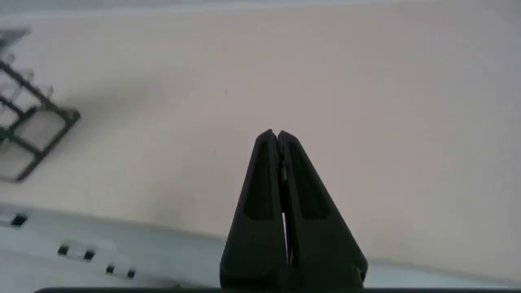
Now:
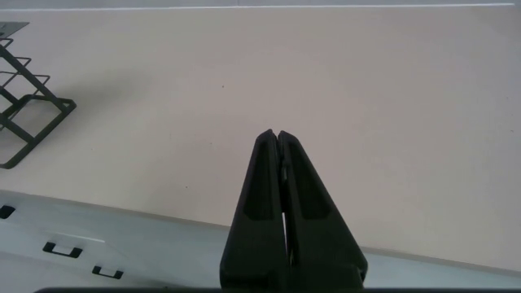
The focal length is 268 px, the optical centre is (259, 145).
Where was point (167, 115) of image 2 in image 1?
[169, 123]
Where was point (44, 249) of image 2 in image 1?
[59, 252]
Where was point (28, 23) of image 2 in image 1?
[27, 28]
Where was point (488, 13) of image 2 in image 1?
out of view
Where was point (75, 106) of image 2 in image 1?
[79, 116]
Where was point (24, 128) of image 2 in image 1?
[32, 140]
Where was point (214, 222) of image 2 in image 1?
[219, 233]
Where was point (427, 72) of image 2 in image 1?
[432, 69]
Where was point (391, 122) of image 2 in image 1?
[394, 124]
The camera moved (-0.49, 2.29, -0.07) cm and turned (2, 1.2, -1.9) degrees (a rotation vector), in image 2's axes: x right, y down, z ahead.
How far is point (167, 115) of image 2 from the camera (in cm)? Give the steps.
In image 1: (169, 123)
Lens distortion: small
Corrected for the turn = (169, 123) rotated by (-2, -1.2, 1.9) degrees = (164, 129)
Shift in y = 129 - 115 = 14 px
Pixels from centre = 129 - 145 = -16 px
Depth = (focal length * move down - pixels from centre * move ahead) / shift = (268 * 2.29 - (-16) * (-0.07)) / 14 = (613.72 - 1.12) / 14 = 612.6 / 14 = 43.8 cm
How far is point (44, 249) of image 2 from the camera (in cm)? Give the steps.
In image 1: (59, 252)
Lens distortion: small
Corrected for the turn = (59, 252) rotated by (-2, -1.2, 1.9) degrees = (43, 258)
Shift in y = 258 - 249 = 9 px, too small to triangulate
Depth by eye: about 69.0 cm
